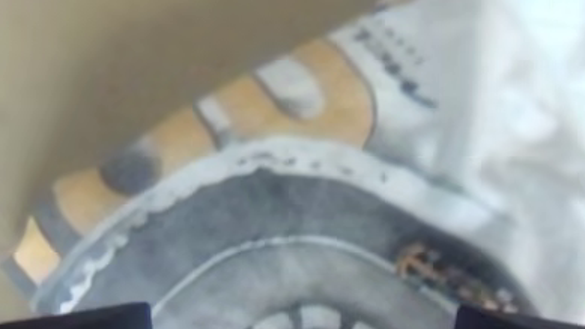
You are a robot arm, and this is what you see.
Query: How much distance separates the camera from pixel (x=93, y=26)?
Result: About 21.5 cm
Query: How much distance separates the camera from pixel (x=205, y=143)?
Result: About 14.7 cm
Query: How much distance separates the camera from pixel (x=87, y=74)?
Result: About 20.4 cm
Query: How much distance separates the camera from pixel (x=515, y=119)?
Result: About 16.2 cm
